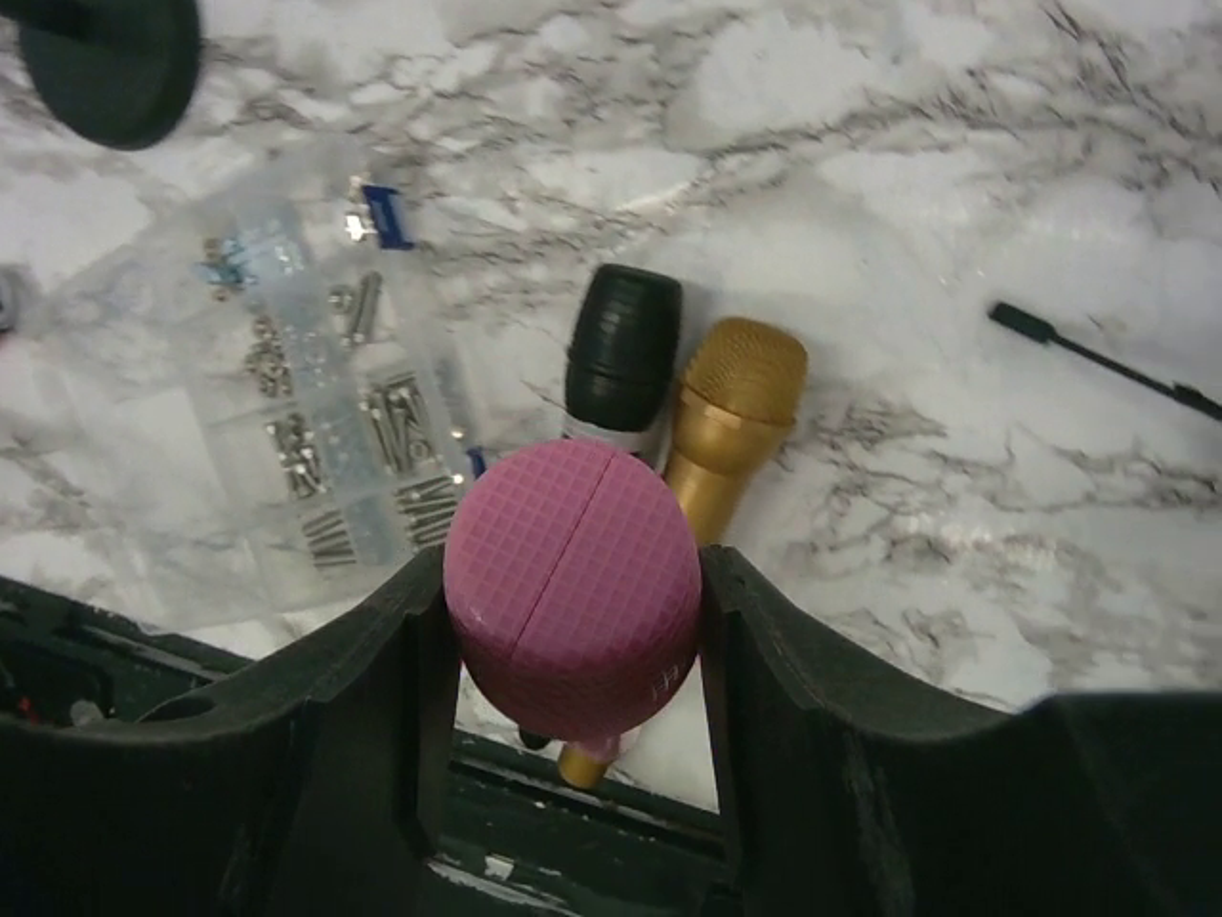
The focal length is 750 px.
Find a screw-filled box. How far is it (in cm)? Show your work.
Location: (256, 373)
Edges: (181, 208), (338, 598)
Apparent size = √((338 − 181)² + (598 − 208)²) = 420 px
Real size ≈ 22.3 cm
Distance from the camera = focal length × real size ÷ apparent size = 750 × 22.3 ÷ 420 = 39.8 cm
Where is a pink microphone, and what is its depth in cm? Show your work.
Location: (569, 574)
Edges: (473, 488), (674, 689)
Apparent size = √((674 − 473)² + (689 − 488)²) = 284 px
Real size ≈ 4.4 cm
Distance from the camera = focal length × real size ÷ apparent size = 750 × 4.4 ÷ 284 = 11.6 cm
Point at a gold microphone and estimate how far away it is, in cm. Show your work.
Location: (745, 381)
Edges: (680, 396), (771, 457)
Apparent size = √((771 − 680)² + (457 − 396)²) = 110 px
Real size ≈ 4.2 cm
Distance from the camera = focal length × real size ÷ apparent size = 750 × 4.2 ÷ 110 = 28.6 cm
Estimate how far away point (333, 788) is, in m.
0.07
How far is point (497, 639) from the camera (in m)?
0.10
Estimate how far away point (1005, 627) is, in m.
0.31
